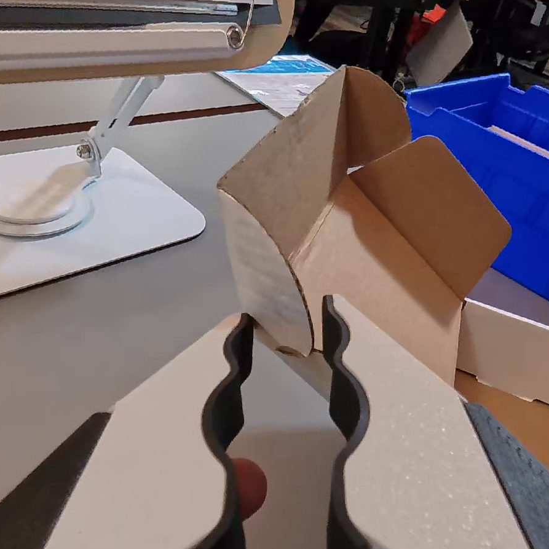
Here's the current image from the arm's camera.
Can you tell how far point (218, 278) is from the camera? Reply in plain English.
The camera sees point (218, 278) at a depth of 0.364 m.
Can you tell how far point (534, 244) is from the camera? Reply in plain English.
The camera sees point (534, 244) at a depth of 0.409 m.
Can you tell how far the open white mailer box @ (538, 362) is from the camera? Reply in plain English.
The camera sees the open white mailer box @ (538, 362) at a depth of 0.298 m.
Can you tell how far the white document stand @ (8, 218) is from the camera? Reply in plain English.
The camera sees the white document stand @ (8, 218) at a depth of 0.359 m.
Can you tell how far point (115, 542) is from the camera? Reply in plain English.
The camera sees point (115, 542) at a depth of 0.065 m.
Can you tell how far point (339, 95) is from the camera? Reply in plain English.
The camera sees point (339, 95) at a depth of 0.249 m.
